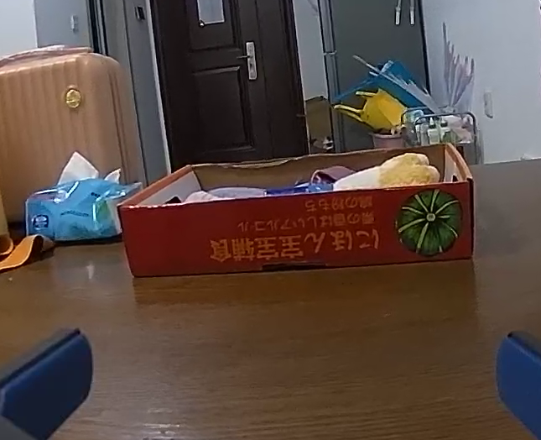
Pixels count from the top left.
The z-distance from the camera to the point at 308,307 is 19.1 inches.
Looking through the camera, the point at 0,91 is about 33.4 inches away.
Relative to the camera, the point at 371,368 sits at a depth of 14.9 inches.
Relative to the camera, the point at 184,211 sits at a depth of 22.8 inches.
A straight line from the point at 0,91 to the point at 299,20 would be 177.2 inches long.
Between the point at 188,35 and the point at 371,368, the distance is 200.7 inches.
